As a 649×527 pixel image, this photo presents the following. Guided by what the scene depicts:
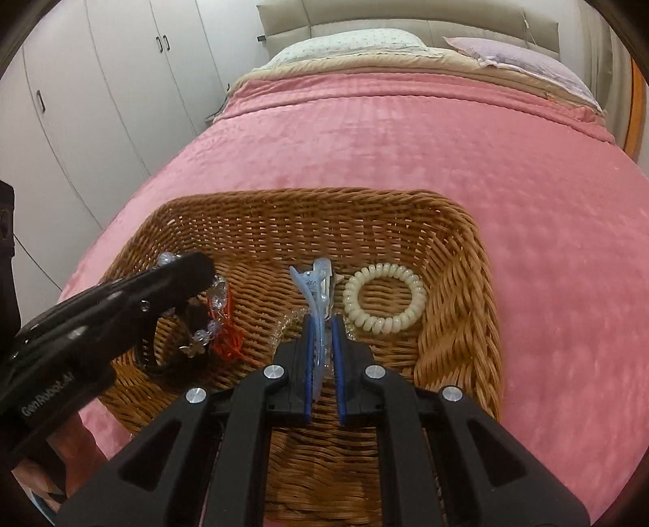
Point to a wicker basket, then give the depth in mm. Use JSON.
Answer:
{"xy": [454, 260], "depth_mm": 133}

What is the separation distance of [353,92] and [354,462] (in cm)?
80.9

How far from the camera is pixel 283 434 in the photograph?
0.394 ft

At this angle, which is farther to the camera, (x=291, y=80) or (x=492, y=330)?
(x=291, y=80)

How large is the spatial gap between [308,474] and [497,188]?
12.90 inches

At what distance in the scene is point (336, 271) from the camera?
0.187 meters

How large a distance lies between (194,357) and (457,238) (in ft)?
0.592

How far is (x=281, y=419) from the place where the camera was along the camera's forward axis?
62mm

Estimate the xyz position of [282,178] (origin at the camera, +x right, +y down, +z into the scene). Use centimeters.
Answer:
(-5.5, -11.4, 32.2)

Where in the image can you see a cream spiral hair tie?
(383, 298)

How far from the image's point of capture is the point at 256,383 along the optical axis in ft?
0.226

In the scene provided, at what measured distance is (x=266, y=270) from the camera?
204 mm

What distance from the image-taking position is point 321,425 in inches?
4.76

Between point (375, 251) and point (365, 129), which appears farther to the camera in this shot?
point (365, 129)

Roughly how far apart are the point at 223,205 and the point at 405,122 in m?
0.388

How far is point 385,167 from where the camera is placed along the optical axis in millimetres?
298

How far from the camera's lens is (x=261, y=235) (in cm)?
20.1

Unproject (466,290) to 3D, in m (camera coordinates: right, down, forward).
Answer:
(0.072, 0.014, 0.112)

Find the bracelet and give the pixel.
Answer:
[213,324]

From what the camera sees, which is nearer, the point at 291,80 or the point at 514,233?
the point at 514,233

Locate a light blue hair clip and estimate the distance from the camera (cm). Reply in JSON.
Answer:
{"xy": [318, 283], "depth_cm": 15.3}

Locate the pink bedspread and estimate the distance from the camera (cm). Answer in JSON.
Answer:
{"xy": [405, 142], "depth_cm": 34.1}
